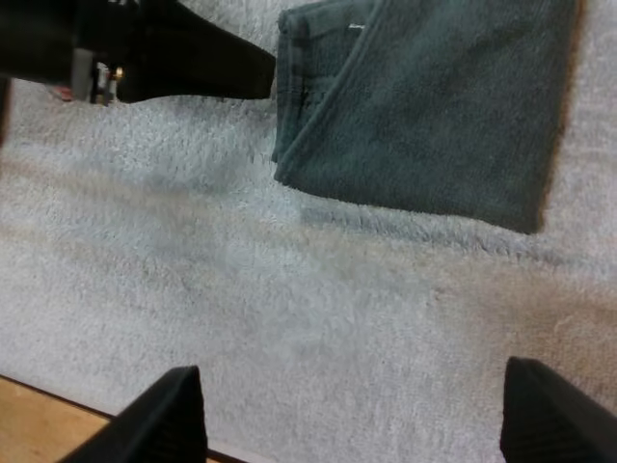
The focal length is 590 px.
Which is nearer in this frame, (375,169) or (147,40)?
(147,40)

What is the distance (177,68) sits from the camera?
0.266 metres

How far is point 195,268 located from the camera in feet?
1.256

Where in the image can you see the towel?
(434,106)

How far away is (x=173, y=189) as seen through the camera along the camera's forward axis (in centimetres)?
39.5

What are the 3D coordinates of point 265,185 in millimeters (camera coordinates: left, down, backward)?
(31, -34, -365)

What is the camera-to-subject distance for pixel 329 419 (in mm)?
339

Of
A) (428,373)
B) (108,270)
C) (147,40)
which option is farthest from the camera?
(108,270)

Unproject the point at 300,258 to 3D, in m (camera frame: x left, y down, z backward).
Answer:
(0.009, 0.011, -0.352)

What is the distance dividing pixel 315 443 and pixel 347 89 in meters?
0.207

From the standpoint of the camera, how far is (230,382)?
36.6 cm

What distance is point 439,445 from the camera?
31.3cm

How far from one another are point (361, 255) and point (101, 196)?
200mm

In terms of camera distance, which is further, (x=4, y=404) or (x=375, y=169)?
(x=4, y=404)

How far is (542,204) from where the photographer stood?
11.76 inches

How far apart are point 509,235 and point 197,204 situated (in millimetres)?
197

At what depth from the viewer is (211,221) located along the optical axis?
0.380 meters

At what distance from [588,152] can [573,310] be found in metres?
0.078
